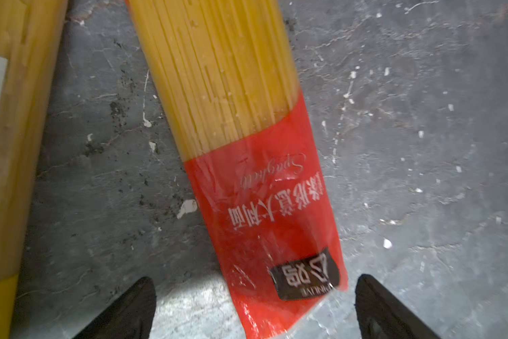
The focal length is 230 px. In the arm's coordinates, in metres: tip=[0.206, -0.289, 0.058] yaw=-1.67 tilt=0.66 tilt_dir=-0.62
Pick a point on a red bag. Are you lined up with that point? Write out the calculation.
Red bag: pixel (266, 217)
Where the gripper would land, going straight down: (239, 272)
Gap right in the image ≈ 0.010 m
Gap up in the image ≈ 0.028 m
Image right, in the arm's axes = (cos(yaw), sin(yaw)) = (cos(-1.67), sin(-1.67)) = (-0.099, -0.995)
Image up, in the arm's axes = (-sin(yaw), cos(yaw)) = (0.995, -0.099)
Move = gap right * image right + gap up * image up = 0.010 * (-0.099, -0.995) + 0.028 * (0.995, -0.099) = (0.027, -0.013) m
Target = tip + move = (0.206, -0.289) + (0.027, -0.013) = (0.233, -0.302) m
Length of the move = sqrt(0.027^2 + (-0.013)^2) = 0.030 m
Lined up (within 0.02 m)? 0.030 >= 0.02, so no
